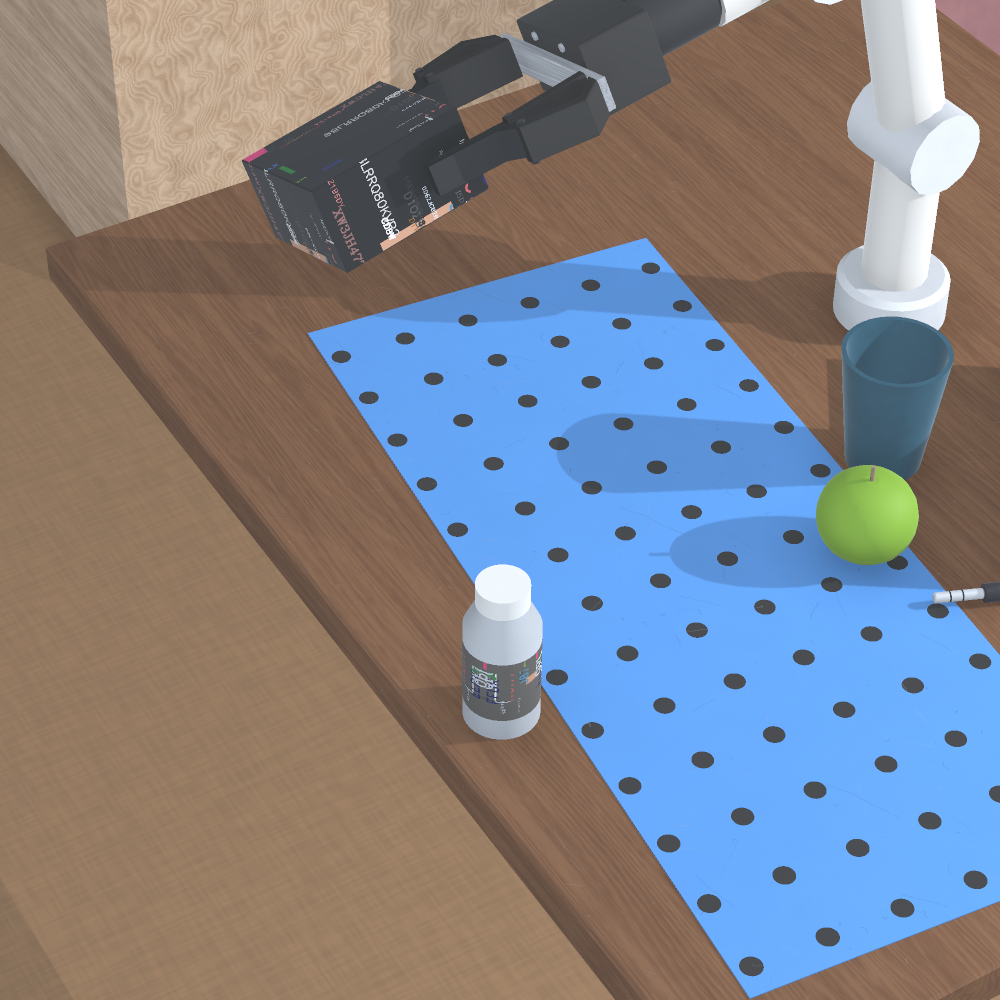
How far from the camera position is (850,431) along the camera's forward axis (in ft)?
5.313

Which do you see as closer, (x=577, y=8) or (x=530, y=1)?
(x=577, y=8)

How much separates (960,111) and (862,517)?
27.4cm

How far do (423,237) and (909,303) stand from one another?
0.334m

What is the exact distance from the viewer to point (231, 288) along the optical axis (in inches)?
69.67

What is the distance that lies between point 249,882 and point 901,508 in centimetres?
105.6

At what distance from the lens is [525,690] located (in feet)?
4.769

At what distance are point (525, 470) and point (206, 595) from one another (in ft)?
3.674

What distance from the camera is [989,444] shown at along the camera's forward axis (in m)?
1.661

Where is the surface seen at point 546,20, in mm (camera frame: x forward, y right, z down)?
(1442, 25, -258)

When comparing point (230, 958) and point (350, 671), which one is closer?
point (230, 958)

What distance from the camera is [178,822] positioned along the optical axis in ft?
8.152

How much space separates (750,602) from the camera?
1554 mm

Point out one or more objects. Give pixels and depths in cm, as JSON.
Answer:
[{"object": "box", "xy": [359, 175], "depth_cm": 136.1}, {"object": "plug", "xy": [982, 593], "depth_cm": 155.0}]

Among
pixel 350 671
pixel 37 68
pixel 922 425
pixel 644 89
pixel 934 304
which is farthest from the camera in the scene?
pixel 37 68

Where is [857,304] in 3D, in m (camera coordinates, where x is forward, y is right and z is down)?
(1.718, 0.229, -0.125)

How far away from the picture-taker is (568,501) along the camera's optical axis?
1617 mm

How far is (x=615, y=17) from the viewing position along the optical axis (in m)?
1.409
